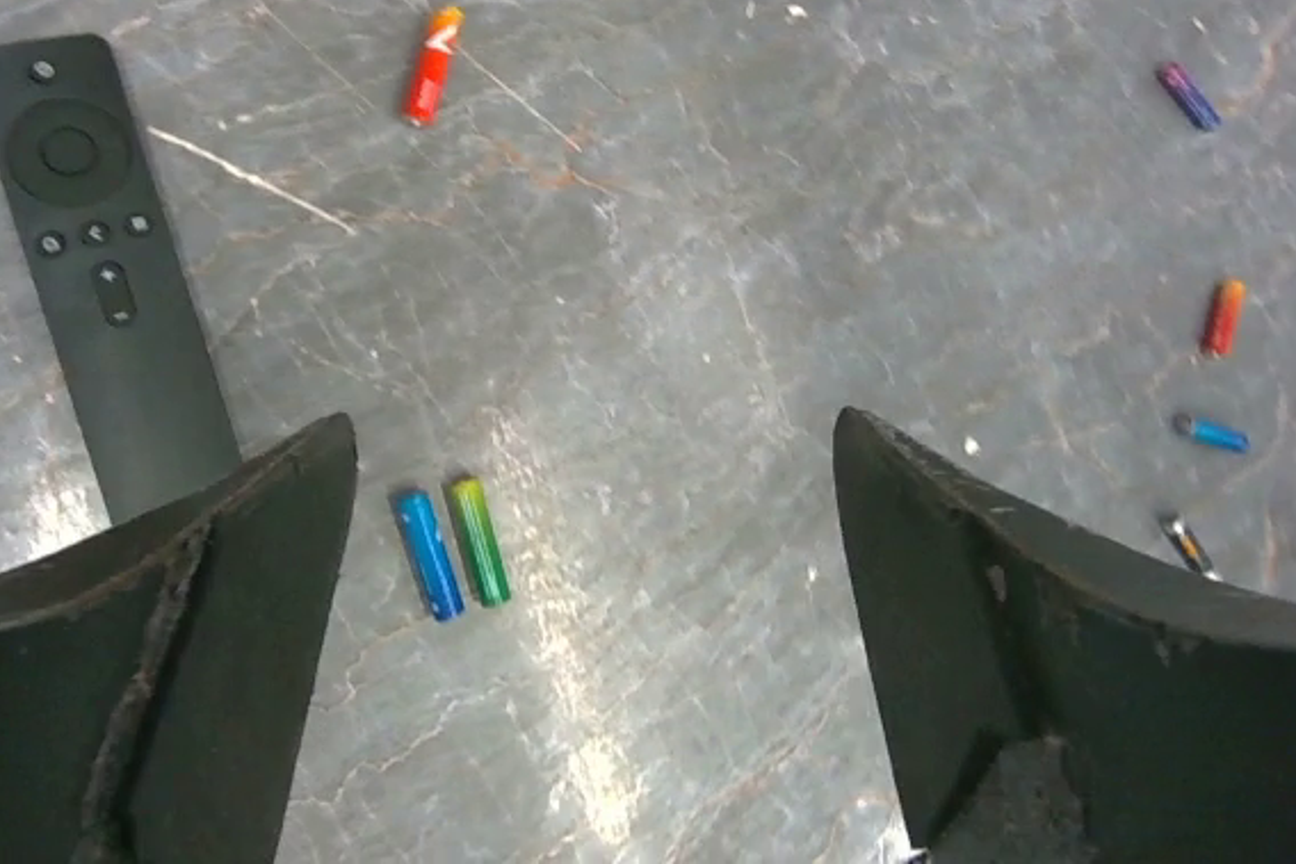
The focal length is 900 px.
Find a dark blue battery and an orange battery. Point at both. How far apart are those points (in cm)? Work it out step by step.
Dark blue battery: pixel (414, 504), depth ≈ 28.9 cm
Orange battery: pixel (434, 67), depth ≈ 30.7 cm
Offset in the image plane ≈ 14.7 cm
Depth offset = 30.7 - 28.9 = 1.8 cm
Straight-line distance = √(offset in the image plane² + depth offset²) = √(14.7² + 1.8²) = 14.8 cm
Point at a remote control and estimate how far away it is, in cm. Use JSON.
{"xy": [62, 135], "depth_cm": 25.8}
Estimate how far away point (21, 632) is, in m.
0.066
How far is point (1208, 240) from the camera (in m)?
0.470
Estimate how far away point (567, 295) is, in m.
0.327
